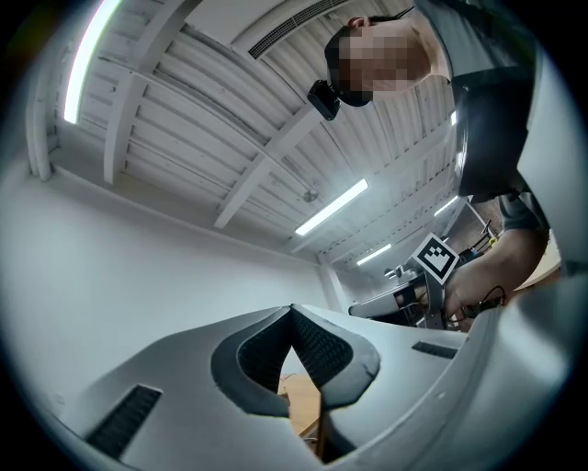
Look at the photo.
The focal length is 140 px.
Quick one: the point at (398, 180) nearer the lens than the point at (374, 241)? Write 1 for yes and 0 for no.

1

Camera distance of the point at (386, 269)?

460 cm

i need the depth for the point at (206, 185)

149 cm

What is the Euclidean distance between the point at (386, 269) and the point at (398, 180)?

380 cm

